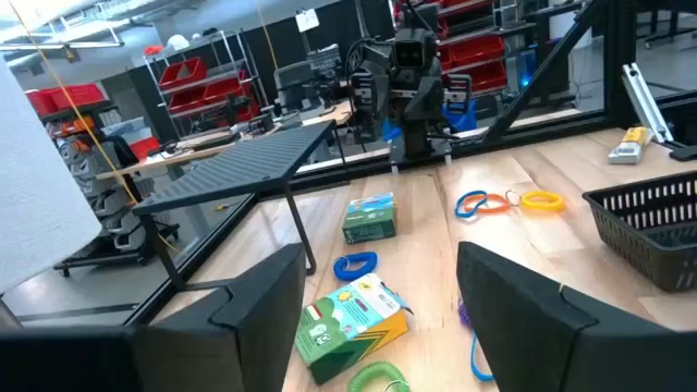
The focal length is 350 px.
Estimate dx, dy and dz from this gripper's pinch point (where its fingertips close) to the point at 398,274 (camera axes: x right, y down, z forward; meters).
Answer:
(0.044, 0.068, 0.298)

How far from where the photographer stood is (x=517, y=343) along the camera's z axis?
0.07m

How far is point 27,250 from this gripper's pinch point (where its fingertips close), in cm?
22.3

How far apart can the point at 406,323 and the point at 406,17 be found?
463mm

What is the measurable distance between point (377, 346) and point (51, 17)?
5182 mm

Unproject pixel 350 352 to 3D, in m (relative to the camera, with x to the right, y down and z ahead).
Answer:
(-0.001, 0.129, 0.298)

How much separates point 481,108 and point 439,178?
138.00 inches

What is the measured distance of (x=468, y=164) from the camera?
25.97 inches

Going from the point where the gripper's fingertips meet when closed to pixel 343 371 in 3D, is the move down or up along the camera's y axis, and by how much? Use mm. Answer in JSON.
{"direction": "down", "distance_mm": 129}

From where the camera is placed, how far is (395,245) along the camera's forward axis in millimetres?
467

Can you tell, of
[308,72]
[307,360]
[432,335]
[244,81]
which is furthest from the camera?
[244,81]

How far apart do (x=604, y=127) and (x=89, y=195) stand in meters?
2.94

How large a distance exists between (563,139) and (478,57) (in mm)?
3366

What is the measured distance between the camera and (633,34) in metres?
0.57

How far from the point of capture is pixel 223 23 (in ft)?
13.00

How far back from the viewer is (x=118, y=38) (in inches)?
157.12

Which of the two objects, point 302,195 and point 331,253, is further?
point 302,195

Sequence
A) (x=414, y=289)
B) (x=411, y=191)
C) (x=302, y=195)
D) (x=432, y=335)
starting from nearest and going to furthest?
(x=432, y=335)
(x=414, y=289)
(x=411, y=191)
(x=302, y=195)

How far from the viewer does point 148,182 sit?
2810 mm

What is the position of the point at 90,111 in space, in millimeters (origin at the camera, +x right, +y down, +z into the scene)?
(-1794, -605, 2402)

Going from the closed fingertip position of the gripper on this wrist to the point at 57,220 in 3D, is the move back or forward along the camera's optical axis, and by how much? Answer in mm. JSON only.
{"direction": "forward", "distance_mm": 118}

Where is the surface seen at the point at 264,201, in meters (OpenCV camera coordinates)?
(-0.194, 0.006, 0.785)

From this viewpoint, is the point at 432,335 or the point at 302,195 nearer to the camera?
the point at 432,335

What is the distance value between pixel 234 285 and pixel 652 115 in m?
0.71

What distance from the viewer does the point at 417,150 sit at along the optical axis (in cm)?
70.8

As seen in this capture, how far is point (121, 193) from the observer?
2.55 meters

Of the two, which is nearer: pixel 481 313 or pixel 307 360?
pixel 481 313
